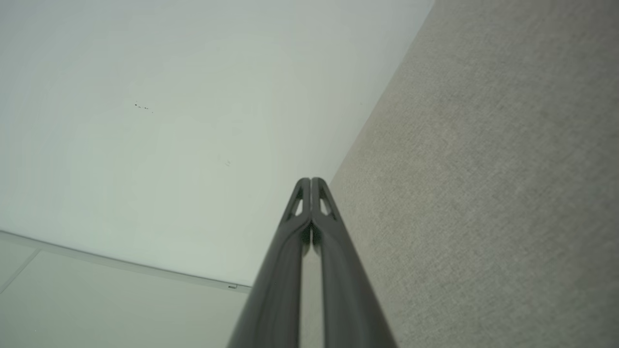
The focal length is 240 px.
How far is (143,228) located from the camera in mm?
877

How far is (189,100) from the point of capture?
61.3 centimetres

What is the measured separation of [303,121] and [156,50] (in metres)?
0.390

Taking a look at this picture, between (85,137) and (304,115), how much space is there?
652 mm

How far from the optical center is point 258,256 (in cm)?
95.4

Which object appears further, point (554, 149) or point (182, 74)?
point (182, 74)

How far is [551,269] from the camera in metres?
0.120

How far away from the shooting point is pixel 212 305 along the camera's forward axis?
103.8 cm

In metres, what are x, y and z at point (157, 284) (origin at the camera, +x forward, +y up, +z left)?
(1.016, -0.496, 0.660)

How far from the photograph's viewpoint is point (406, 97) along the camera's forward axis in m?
0.304

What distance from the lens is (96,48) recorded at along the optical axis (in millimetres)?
547

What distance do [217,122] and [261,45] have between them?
23.3 centimetres

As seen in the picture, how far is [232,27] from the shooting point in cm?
52.2

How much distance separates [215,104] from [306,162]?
0.968 ft

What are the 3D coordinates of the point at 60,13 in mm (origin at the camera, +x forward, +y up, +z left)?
(504, 365, 570)

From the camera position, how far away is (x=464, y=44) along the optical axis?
23.1 centimetres

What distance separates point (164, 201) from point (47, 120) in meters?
0.388

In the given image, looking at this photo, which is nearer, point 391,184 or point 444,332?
point 444,332

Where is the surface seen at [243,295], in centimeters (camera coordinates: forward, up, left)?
(111.4, -58.8, 30.8)

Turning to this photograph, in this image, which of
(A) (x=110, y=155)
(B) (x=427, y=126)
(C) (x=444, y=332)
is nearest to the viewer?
(C) (x=444, y=332)

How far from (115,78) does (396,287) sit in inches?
30.09

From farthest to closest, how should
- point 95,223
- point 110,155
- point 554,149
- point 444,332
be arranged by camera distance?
point 95,223, point 110,155, point 444,332, point 554,149
